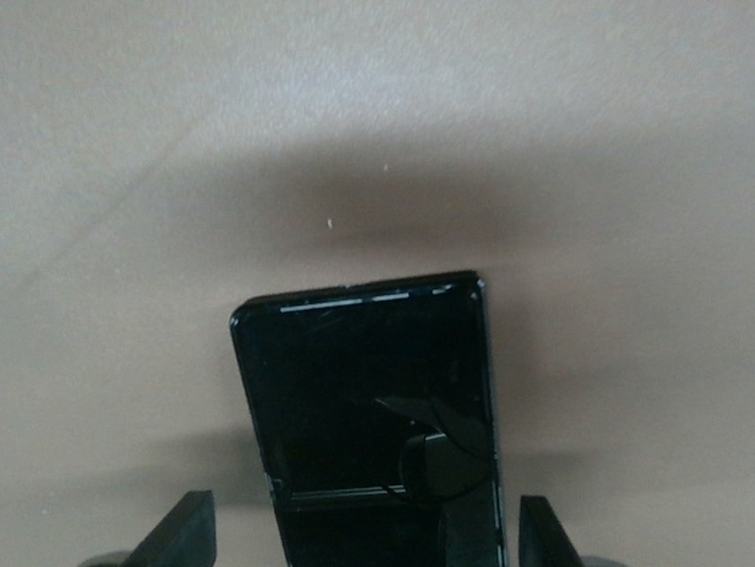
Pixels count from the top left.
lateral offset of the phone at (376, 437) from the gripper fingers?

right 0.2 cm

